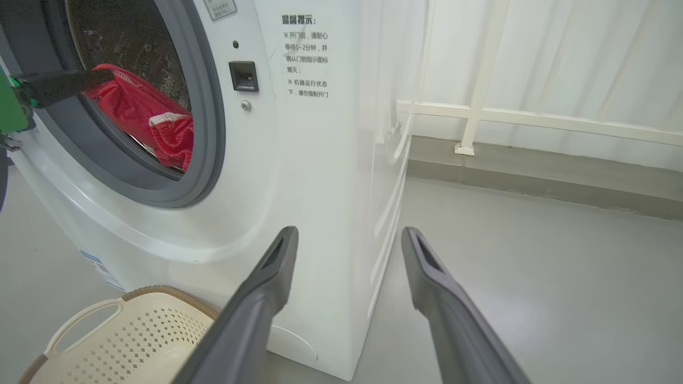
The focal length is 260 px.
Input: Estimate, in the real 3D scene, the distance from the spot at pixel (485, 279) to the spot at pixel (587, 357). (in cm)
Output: about 20.3 centimeters
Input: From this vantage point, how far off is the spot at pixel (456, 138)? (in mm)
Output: about 936 millimeters
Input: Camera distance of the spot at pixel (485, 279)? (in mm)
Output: about 579 millimeters
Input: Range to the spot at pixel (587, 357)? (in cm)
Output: about 43.2 centimeters
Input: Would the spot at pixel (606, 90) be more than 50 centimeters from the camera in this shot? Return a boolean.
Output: true
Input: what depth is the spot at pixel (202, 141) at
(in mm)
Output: about 241 millimeters
